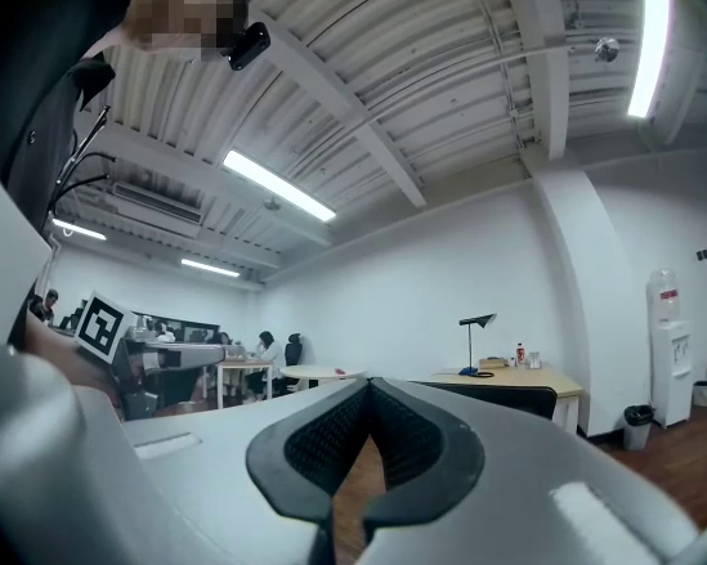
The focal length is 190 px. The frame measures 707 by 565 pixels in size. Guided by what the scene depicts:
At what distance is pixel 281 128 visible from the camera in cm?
165.6

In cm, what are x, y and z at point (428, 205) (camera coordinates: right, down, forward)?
(97.5, -102.9, 234.9)

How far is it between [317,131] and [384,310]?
2.287 metres

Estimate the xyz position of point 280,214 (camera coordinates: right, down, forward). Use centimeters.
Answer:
(-112.0, -102.7, 279.1)

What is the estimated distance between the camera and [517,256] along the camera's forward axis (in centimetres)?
162.1

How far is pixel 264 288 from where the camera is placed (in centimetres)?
516.6

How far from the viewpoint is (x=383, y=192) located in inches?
104.02

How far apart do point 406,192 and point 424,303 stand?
137.2 cm

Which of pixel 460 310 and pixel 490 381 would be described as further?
pixel 460 310

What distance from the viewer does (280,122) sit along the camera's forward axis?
1601 millimetres

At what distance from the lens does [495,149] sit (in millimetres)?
1685

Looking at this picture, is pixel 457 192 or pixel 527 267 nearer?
pixel 527 267

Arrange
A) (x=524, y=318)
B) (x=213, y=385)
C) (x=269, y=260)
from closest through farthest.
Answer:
1. (x=524, y=318)
2. (x=213, y=385)
3. (x=269, y=260)

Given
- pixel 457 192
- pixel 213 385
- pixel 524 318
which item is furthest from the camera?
pixel 213 385

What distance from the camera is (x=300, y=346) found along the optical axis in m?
3.421

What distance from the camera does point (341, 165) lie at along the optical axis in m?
2.188

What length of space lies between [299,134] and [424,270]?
2.126 metres

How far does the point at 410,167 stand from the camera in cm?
209.2

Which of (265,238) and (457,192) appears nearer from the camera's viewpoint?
(457,192)

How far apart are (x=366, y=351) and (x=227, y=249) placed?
3.397 meters

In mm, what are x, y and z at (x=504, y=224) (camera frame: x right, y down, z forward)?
(1668, -655, 1754)

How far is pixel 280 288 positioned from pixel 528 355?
468.6cm

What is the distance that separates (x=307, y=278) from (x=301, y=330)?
3.365 feet
